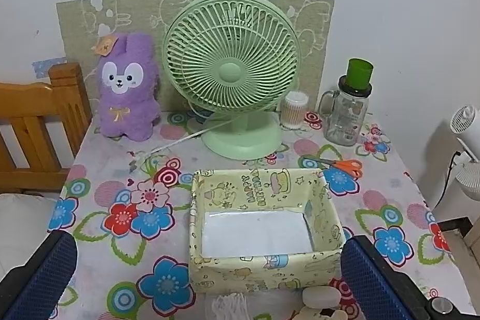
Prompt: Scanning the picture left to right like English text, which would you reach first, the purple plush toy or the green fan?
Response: The purple plush toy.

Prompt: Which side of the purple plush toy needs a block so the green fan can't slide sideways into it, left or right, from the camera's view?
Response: Right.

